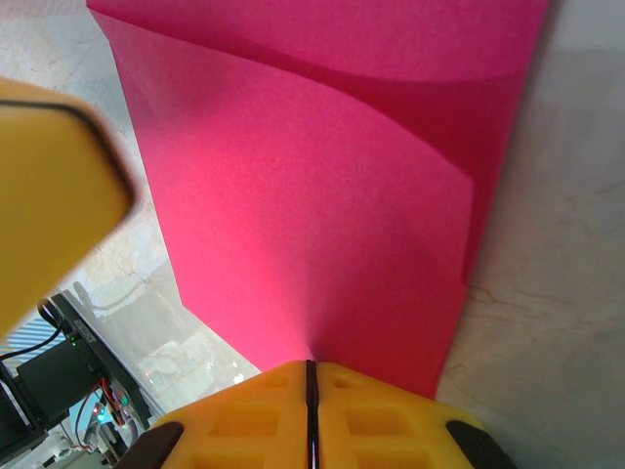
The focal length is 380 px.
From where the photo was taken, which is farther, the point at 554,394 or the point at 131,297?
the point at 131,297

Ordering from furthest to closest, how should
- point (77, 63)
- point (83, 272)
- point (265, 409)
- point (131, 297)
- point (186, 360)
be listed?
point (83, 272)
point (131, 297)
point (186, 360)
point (77, 63)
point (265, 409)

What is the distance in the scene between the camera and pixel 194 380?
0.185m

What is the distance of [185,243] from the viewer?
0.116 m

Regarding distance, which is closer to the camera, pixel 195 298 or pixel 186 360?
pixel 195 298

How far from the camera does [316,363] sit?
0.281 feet

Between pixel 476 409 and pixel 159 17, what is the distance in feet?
0.301

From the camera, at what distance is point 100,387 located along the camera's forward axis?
38.9 cm

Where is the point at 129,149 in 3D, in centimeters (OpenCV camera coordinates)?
(-5.4, -2.6, 11.5)

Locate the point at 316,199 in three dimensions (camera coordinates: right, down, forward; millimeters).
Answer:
(2, -6, 67)

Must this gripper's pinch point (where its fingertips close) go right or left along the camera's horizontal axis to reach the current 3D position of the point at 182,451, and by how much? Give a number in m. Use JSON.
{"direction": "left", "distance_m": 0.020}

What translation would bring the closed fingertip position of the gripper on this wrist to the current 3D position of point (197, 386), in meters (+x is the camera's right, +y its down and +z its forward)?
(-0.055, 0.038, 0.093)

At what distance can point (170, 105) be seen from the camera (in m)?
0.086

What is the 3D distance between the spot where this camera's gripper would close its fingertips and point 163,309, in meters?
0.098

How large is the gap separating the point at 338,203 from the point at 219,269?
2.18 inches

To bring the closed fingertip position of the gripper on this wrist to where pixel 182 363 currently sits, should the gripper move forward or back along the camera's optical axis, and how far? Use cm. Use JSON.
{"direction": "forward", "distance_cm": 9.5}

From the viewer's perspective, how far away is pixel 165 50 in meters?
0.077

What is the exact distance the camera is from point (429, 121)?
46mm

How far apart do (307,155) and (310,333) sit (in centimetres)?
4.3

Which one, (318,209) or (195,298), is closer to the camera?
(318,209)

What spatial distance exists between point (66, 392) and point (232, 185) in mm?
391

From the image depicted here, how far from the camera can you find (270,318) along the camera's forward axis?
99mm

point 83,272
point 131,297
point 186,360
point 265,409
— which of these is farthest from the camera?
point 83,272

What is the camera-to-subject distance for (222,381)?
15.5 cm

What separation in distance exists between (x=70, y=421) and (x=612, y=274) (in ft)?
1.657

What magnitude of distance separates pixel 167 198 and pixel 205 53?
0.172ft

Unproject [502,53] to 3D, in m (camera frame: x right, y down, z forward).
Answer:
(0.020, -0.018, 0.038)
